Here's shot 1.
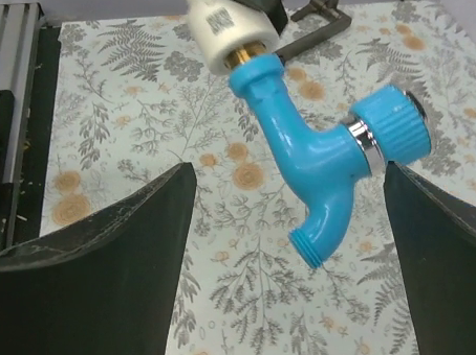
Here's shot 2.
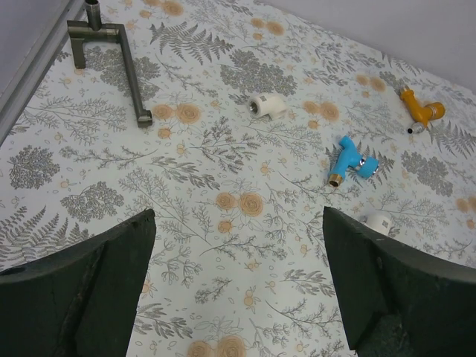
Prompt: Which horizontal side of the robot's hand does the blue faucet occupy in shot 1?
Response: right

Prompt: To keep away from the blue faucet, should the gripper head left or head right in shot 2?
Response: left

